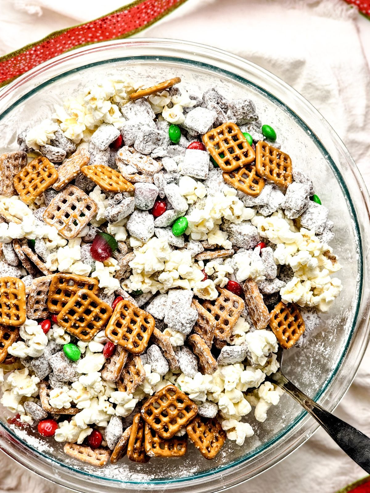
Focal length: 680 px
Q1. I'd like to know the width of the square waffle pretzel @ 130,327. In inches, please. Tell me briefly.
A1. I'd estimate 1.3 inches.

Q2. What depth does the camera see the square waffle pretzel @ 130,327 at? In inches, please. Tell me briefly.
A2. 18.0 inches from the camera.

